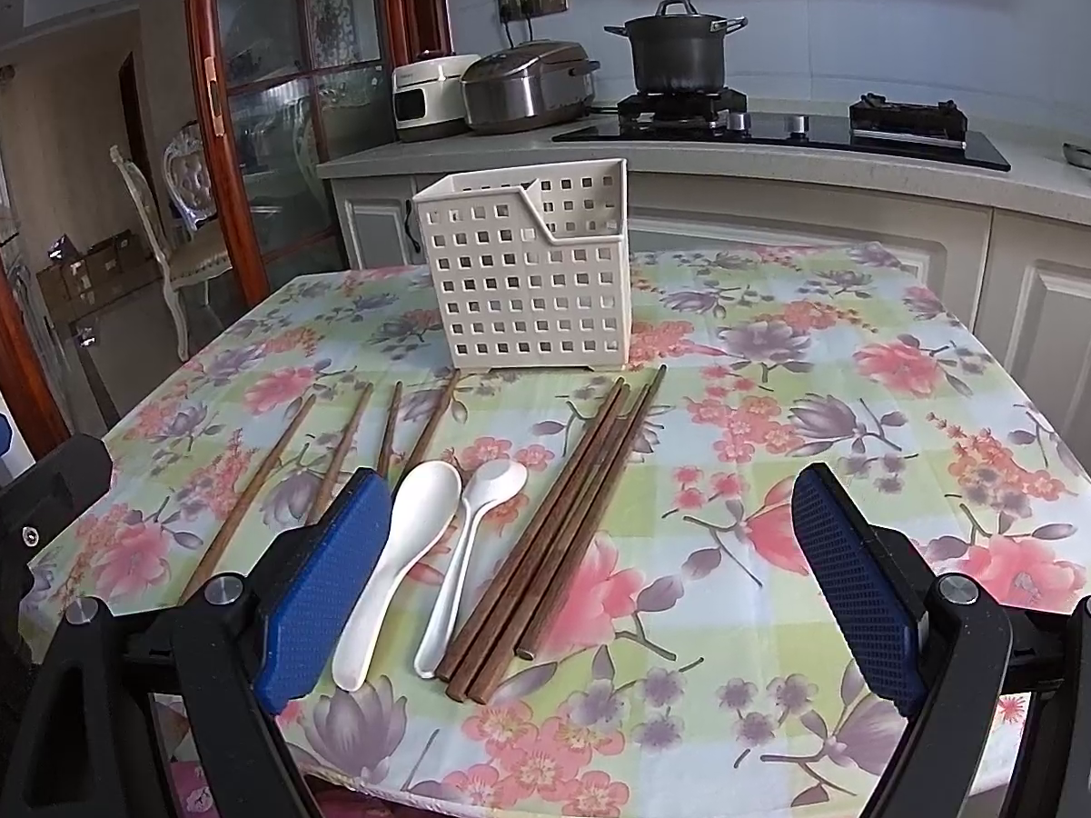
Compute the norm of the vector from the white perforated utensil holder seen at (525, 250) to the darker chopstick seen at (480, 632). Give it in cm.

Approximately 25.5cm

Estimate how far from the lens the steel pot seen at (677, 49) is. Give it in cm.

Approximately 97.3cm

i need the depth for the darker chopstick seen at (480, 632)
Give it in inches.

Approximately 8.9in

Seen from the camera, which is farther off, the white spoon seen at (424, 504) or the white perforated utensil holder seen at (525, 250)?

The white perforated utensil holder

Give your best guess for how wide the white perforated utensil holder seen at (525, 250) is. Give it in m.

Approximately 0.146m

